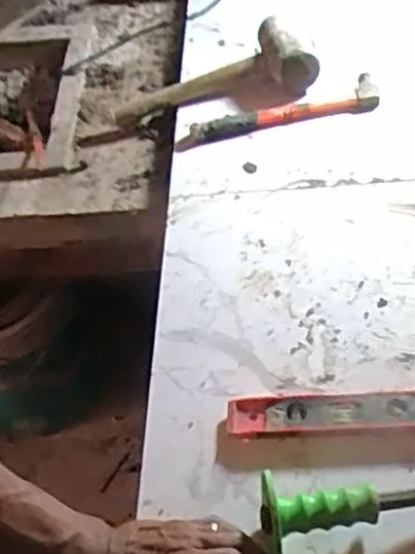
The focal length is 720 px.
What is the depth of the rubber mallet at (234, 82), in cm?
99.6
